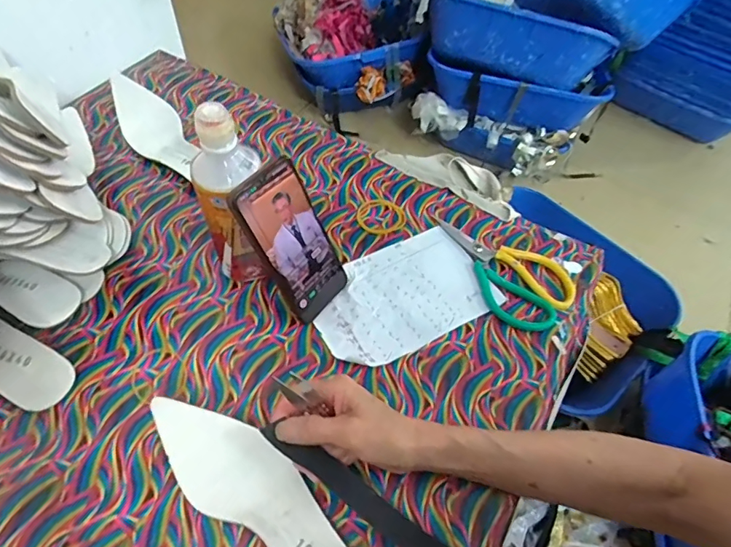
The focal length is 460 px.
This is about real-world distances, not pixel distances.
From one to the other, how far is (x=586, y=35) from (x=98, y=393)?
1661 mm

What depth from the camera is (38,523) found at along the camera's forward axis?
1.223 feet

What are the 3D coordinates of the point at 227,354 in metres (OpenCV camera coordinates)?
(-0.140, 0.083, 0.466)

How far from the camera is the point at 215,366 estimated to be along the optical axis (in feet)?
1.51

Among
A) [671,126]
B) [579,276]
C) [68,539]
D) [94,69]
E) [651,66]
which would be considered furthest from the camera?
[671,126]

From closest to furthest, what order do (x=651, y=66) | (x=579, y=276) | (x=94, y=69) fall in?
(x=579, y=276), (x=94, y=69), (x=651, y=66)

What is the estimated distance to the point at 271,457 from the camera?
1.282 feet

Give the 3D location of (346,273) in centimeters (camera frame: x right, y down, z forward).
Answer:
(-2.2, 0.0, 53.1)

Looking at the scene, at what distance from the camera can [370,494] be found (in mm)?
380

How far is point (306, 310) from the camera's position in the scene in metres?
0.48

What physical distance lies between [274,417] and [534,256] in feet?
1.20

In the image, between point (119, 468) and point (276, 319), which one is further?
point (276, 319)

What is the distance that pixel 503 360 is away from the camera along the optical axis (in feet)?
1.62

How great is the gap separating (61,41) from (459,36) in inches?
48.08

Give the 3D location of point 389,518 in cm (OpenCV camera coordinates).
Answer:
(2.0, 20.0, 37.5)

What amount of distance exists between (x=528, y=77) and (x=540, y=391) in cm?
137.0

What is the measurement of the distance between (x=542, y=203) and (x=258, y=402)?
3.958 ft

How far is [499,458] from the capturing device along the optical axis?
0.38 m

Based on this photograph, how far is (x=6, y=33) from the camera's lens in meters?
0.57

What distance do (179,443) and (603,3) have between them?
1.91 metres

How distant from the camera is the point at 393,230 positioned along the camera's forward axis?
0.58 metres

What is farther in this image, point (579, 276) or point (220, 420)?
point (579, 276)

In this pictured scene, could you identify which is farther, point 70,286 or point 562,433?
point 70,286
